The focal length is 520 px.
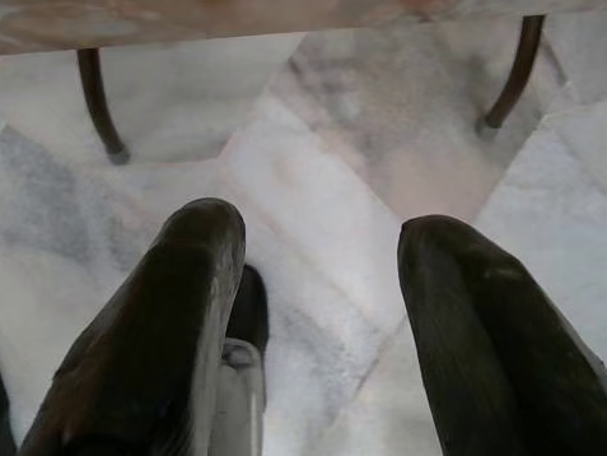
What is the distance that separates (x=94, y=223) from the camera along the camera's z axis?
64.2 cm

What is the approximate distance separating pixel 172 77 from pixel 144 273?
0.626 metres

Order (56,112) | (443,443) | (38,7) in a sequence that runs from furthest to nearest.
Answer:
(56,112) > (38,7) > (443,443)

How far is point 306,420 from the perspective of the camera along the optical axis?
0.663 meters

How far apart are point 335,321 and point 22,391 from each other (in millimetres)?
403

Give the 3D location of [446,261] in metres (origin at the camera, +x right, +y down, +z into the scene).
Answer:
(0.022, 0.005, 0.082)

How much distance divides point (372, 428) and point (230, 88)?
469mm

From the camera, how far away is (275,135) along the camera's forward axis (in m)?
0.654

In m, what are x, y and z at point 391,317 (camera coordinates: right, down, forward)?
(0.111, 0.113, 0.665)

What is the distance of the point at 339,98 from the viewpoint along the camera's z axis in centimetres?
65.6

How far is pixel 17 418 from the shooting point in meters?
0.642

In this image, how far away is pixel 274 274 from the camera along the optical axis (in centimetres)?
65.7

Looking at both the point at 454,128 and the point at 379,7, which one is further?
the point at 454,128

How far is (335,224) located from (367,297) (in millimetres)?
101

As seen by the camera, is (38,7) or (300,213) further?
(300,213)

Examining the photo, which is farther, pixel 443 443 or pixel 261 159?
pixel 261 159

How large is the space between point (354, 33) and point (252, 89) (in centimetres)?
15.2

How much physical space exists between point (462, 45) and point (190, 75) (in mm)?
357

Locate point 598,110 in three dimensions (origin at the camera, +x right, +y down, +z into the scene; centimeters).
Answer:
(38.8, -15.5, 67.5)

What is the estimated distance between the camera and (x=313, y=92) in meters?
0.655

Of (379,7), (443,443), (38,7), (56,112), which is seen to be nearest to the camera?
(443,443)

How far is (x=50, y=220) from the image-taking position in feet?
2.098

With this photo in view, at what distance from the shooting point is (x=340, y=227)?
66.0cm
